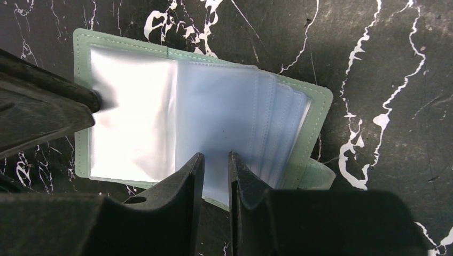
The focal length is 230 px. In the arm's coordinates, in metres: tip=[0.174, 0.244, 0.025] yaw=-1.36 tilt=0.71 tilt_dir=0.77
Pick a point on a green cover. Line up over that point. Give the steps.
Green cover: at (304, 167)
Spot straight below the gripper: (215, 157)
Error right in the picture ≈ 0.054 m
Error up in the picture ≈ -0.001 m
Picture right, in the arm's axes = (cos(yaw), sin(yaw)) = (cos(-1.36), sin(-1.36)) = (0.209, -0.978)
Picture up, in the arm's axes = (-sin(yaw), cos(yaw)) = (0.978, 0.209)
Move = error right × picture right + error up × picture up = 0.054 × (0.209, -0.978) + (-0.001) × (0.978, 0.209) = (0.010, -0.053) m
Goal = tip + move = (0.174, 0.244) + (0.010, -0.053) = (0.184, 0.191) m
Length of the move = √(0.010² + (-0.053)²) = 0.054 m
Lined up to begin with (within 0.02 m)? 0.054 ≥ 0.02, so no
